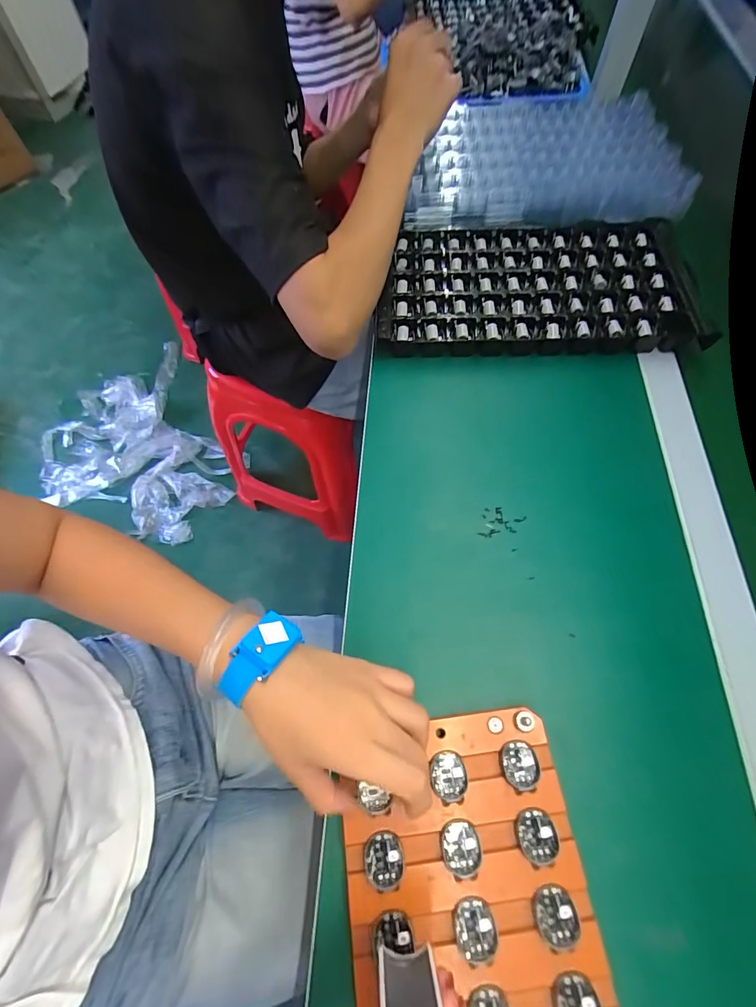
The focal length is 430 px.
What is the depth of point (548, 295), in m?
0.50
